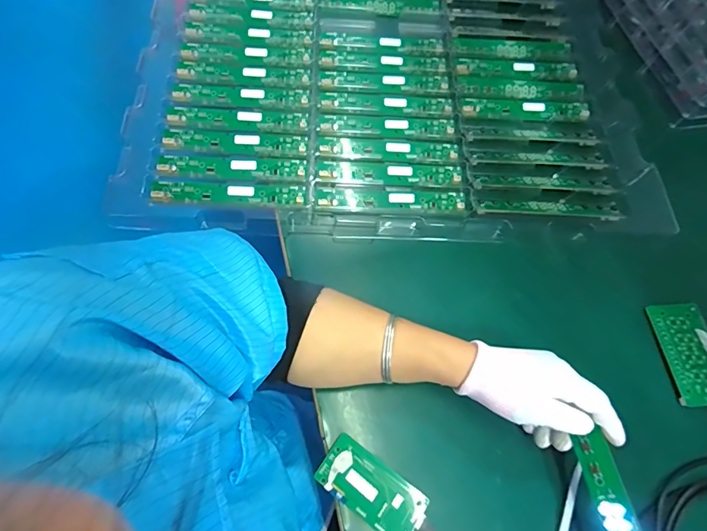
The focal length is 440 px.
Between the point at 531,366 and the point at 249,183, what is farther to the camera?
the point at 249,183

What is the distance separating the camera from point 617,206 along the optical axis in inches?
21.25

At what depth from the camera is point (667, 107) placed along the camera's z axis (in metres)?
0.62

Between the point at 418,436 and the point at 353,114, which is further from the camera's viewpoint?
the point at 353,114

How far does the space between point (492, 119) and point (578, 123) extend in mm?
115

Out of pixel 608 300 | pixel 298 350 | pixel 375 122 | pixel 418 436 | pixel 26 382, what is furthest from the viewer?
pixel 375 122

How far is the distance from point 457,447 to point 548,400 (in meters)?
0.10

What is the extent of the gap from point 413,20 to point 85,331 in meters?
0.63

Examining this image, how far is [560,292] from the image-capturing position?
1.647ft

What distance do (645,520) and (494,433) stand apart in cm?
15.0

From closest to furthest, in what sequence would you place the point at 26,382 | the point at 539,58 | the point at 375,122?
the point at 26,382
the point at 375,122
the point at 539,58

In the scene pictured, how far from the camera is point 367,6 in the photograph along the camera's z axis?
632 mm

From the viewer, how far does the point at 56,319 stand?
17.5 cm

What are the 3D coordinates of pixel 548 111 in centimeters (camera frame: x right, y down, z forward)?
(26.2, -20.9, 58.9)

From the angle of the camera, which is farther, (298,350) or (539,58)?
(539,58)

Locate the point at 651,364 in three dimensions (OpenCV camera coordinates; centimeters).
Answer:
(31.6, 10.4, 48.4)

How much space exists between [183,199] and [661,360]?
553 millimetres

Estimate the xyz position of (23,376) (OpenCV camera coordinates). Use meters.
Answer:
(-0.128, 0.043, 0.166)

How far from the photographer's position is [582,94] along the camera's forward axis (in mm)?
598

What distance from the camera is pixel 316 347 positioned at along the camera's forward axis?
1.285 feet

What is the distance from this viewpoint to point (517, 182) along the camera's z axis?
0.54m

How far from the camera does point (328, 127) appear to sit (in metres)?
0.55

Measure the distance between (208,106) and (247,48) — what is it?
10.9 cm
